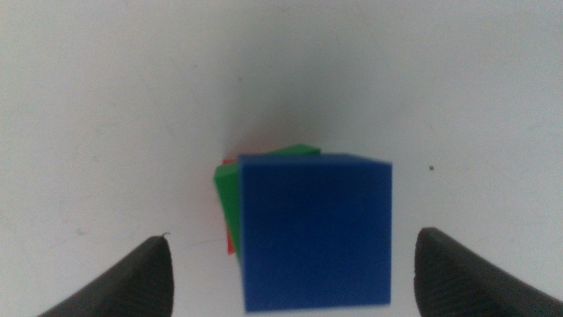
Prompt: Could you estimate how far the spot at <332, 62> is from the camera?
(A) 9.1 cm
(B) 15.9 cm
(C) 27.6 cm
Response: C

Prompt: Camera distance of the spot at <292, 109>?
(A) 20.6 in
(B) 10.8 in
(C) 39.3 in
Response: B

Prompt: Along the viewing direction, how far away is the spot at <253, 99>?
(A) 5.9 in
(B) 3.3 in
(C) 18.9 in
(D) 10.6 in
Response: D

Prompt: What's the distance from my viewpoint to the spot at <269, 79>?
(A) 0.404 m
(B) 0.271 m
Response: B

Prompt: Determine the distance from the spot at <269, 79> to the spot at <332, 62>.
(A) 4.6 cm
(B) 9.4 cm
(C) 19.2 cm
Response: A

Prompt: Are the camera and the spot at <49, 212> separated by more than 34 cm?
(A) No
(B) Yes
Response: A

